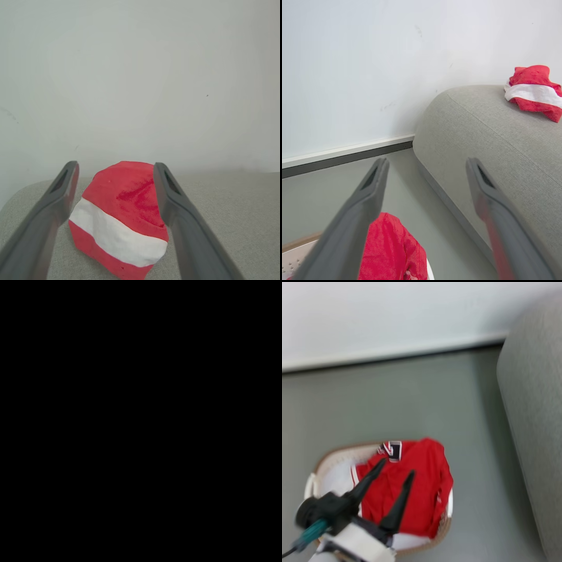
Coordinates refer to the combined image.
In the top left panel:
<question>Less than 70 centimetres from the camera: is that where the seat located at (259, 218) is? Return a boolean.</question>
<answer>True</answer>
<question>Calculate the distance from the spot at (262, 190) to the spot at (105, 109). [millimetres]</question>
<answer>425</answer>
